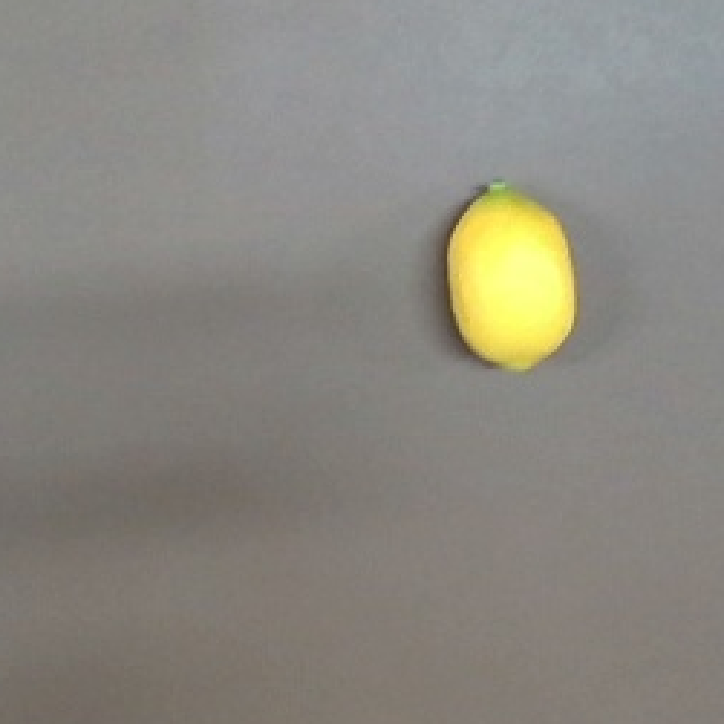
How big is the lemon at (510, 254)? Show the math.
True size ≈ 8.6 cm
Edges: (510, 188), (510, 367)
Size in the image = 367 − 188 = 179 px
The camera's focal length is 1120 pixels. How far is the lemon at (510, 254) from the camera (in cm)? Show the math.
Distance = focal length × true size / size in the image = 1120 × 8.6 / 179 = 53.8 cm
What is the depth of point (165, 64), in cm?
55.7
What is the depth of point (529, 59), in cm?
55.3
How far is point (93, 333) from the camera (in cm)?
58.8
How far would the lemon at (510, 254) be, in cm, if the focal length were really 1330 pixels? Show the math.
Distance = focal length × true size / size in the image = 1330 × 8.6 / 179 = 63.9 cm
